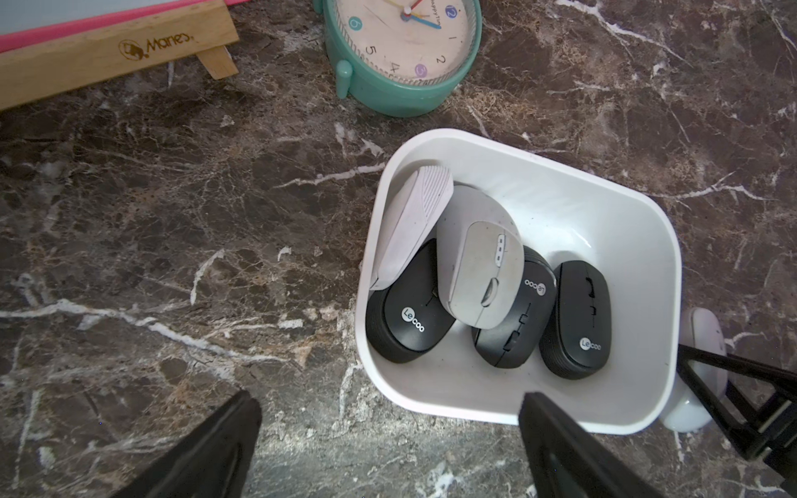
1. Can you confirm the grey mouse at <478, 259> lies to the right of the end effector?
Yes
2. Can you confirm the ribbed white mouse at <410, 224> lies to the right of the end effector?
Yes
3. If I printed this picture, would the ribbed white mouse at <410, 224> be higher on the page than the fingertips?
Yes.
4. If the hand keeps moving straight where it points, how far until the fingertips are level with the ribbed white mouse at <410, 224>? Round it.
4 in forward.
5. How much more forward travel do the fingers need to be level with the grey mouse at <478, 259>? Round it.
4 in.
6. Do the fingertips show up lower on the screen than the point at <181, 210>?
Yes.
